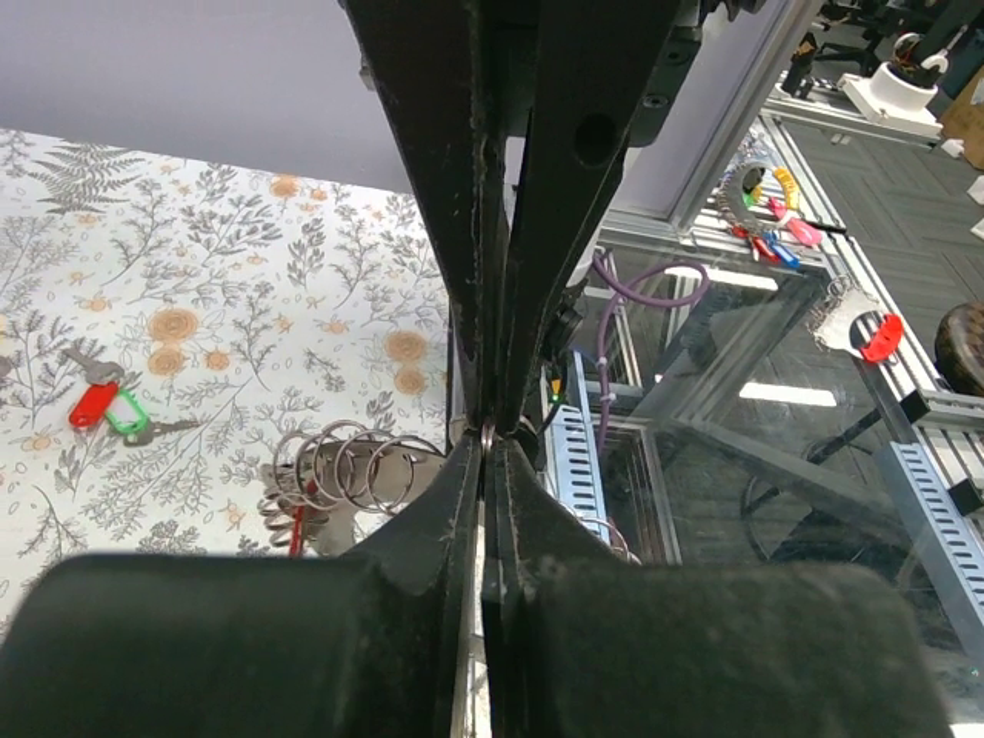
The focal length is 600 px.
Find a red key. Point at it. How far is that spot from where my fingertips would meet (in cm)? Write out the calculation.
Where the fingertips would meet: at (480, 451), depth ~ 14.9 cm
Red key: at (86, 414), depth ~ 44.2 cm
Forward = object depth - fingertip depth = 44.2 - 14.9 = 29.3 cm
Right of the fingertips ~ -30.2 cm
Down from the fingertips ~ 0.9 cm
Straight-line distance = sqrt(forward**2 + right**2 + down**2) = sqrt(29.3**2 + (-30.2)**2 + 0.9**2) = 42.1 cm
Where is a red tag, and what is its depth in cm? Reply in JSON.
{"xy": [886, 339], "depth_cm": 71.9}
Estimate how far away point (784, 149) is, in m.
1.006
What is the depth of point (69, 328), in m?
0.492
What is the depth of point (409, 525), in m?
0.089
